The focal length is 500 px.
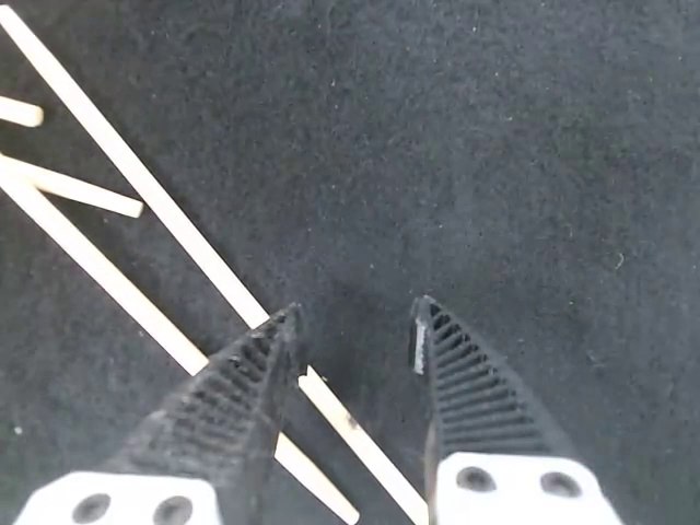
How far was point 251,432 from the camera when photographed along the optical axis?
8.9 centimetres

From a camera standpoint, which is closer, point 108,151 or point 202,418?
point 202,418

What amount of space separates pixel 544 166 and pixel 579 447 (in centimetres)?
8.4

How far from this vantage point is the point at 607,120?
0.509 feet

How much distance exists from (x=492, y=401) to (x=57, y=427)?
0.377 ft

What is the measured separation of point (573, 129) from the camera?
154 millimetres

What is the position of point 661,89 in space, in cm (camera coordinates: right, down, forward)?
(10.0, -5.3, 15.8)

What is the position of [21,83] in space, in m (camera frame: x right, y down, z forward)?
(-0.092, -0.049, 0.142)

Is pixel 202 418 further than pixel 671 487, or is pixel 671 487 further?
pixel 671 487

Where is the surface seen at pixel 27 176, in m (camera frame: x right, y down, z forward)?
(-0.087, -0.022, 0.138)

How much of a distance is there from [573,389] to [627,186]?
6.4 centimetres

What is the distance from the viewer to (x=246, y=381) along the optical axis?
0.329ft

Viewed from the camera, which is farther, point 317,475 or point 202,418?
point 317,475

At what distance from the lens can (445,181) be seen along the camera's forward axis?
5.88 inches

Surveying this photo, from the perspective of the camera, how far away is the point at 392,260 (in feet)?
0.479

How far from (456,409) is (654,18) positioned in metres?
0.148

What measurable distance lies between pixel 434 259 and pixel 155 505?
3.91 inches

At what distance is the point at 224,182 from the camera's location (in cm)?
14.4

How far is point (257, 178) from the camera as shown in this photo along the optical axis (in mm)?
145

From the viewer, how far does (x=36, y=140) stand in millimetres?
141

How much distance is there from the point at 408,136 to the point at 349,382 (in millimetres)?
75
